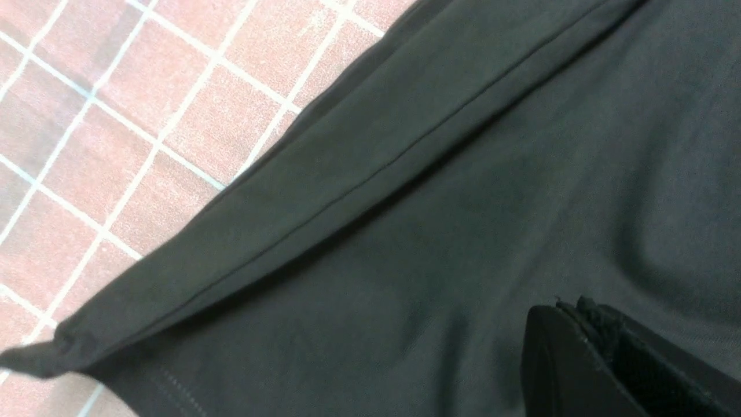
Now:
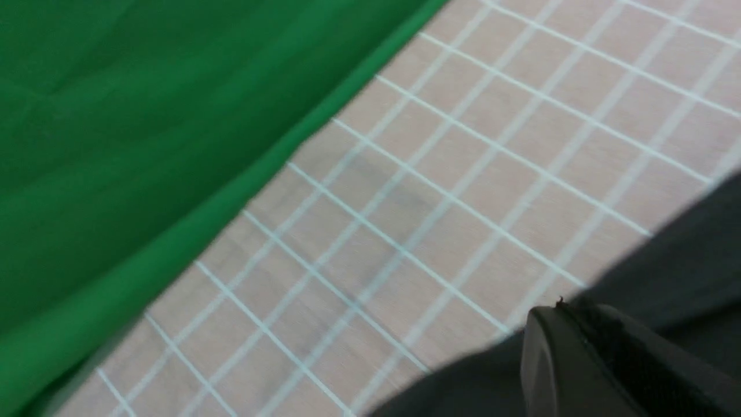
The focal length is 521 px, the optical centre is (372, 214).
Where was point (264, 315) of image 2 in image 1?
out of view
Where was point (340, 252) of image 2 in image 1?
[62, 23]
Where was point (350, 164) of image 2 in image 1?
out of view
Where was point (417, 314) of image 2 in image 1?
[173, 95]
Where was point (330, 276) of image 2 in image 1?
[52, 58]
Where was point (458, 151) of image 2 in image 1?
out of view
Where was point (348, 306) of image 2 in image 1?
[81, 95]
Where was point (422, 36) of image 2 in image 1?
out of view
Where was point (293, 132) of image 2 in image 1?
out of view
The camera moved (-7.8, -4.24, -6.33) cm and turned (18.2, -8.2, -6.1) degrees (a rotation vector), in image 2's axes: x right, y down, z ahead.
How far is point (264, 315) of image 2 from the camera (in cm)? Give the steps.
Match in image 1: out of view, so can't triangulate
Depth by eye ≈ 33.0 cm
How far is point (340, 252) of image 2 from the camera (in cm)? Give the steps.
Match in image 1: (62, 23)
Lens distortion: small
With the camera's turn undone = (62, 23) rotated by (-18.2, 8.2, 6.1) degrees = (183, 179)
Shift in x = 183 − 340 = -157 px
Pixels from centre = 183 − 372 = -189 px
Depth = (focal length × move right − pixels from centre × move ahead) ÷ shift = (521 × (-7.8) − (-189) × (-6.33)) ÷ (-157) = (-4063.8 − 1196.37) ÷ (-157) = -5260.17 ÷ (-157) = 33.5 cm
